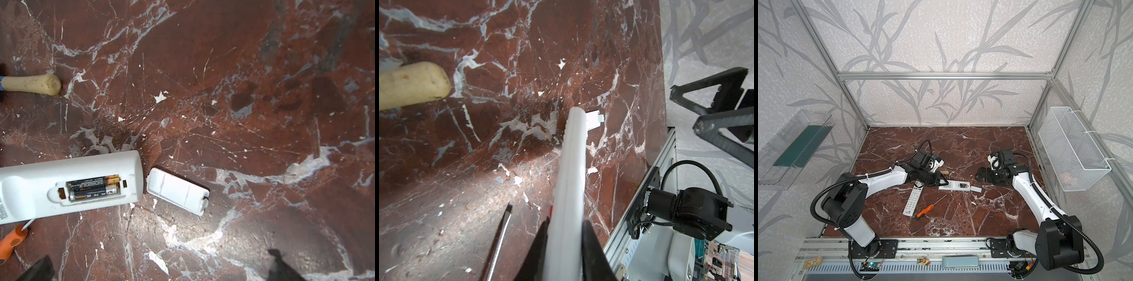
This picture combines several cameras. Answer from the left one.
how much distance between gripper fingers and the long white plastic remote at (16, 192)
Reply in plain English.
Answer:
The separation between the fingertips and the long white plastic remote at (16, 192) measures 14.6 centimeters.
